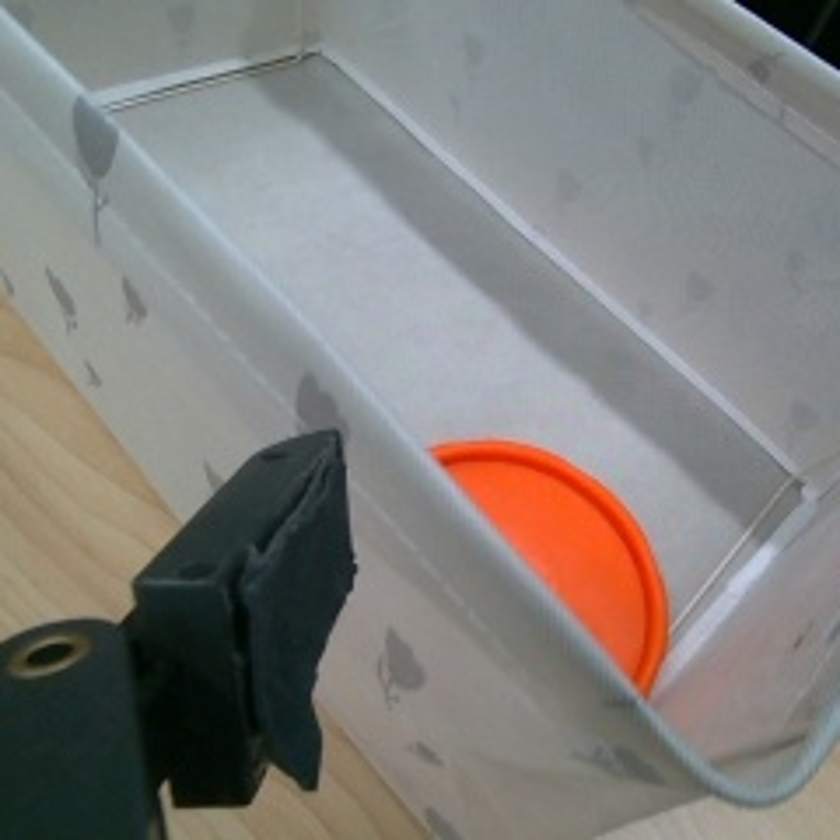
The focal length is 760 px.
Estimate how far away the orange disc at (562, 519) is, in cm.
36.8
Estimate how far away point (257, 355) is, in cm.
18.3
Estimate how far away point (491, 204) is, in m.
0.498
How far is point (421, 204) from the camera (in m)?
0.483
